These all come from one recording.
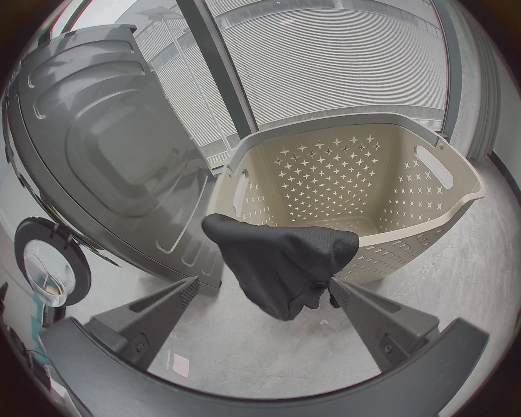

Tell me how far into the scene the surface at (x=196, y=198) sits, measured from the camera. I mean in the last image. I'd say 15.7 inches.
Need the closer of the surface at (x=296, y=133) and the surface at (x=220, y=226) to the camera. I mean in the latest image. It's the surface at (x=220, y=226).
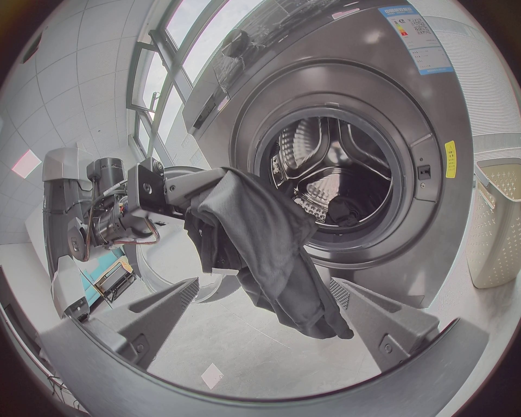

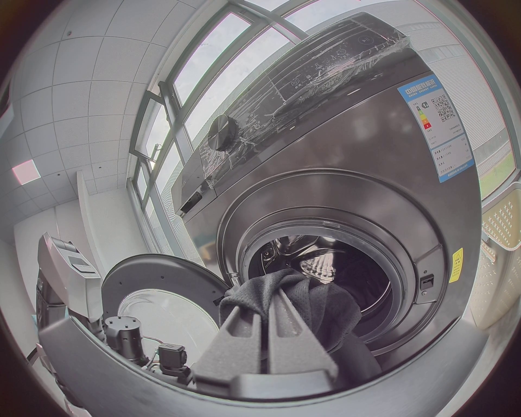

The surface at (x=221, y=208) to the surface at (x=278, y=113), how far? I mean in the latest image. approx 7.7 inches
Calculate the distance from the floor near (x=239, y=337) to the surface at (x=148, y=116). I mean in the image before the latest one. They're about 133.8 inches apart.
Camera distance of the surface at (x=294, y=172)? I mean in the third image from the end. 13.8 inches.
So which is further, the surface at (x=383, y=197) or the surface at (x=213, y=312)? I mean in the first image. The surface at (x=213, y=312), by depth.
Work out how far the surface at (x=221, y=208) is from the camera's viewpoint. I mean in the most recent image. I'd estimate 10.7 inches.
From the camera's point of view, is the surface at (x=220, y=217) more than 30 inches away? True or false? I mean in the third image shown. false
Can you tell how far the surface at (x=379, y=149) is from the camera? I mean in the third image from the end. Somewhere near 10.1 inches.
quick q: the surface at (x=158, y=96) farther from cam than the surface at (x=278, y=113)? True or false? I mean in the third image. true
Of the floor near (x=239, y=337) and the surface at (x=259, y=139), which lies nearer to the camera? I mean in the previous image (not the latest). The closer one is the surface at (x=259, y=139).
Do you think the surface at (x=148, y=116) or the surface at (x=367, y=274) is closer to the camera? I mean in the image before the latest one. Looks like the surface at (x=367, y=274).
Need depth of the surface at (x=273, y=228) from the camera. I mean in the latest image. I'd say 8.7 inches.
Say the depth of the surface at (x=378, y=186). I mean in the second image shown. Looks like 13.3 inches.
